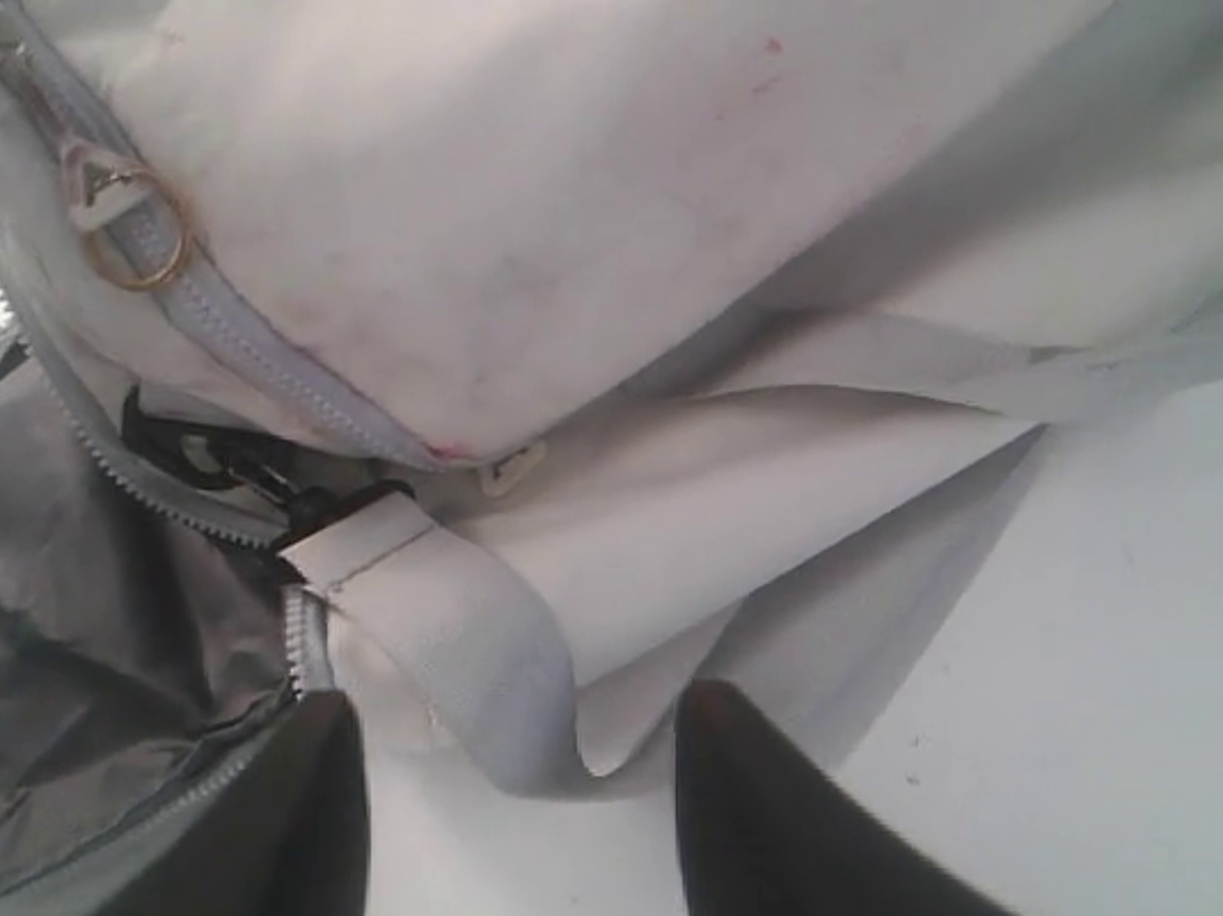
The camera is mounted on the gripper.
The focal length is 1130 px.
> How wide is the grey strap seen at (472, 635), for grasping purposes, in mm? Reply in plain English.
The breadth of the grey strap seen at (472, 635) is about 37 millimeters.
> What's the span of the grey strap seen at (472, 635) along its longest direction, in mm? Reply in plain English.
The span of the grey strap seen at (472, 635) along its longest direction is 86 millimeters.
